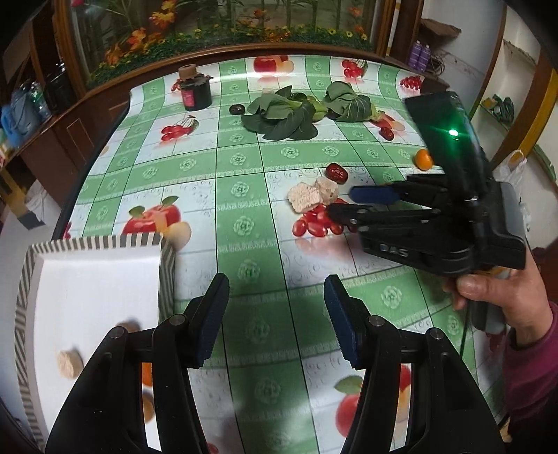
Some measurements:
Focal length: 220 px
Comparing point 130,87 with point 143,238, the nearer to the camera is point 143,238.
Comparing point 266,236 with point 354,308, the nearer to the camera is point 354,308.
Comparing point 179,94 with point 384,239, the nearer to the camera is point 384,239.
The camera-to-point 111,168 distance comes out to 26 cm.
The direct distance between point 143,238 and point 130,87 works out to 117 cm.
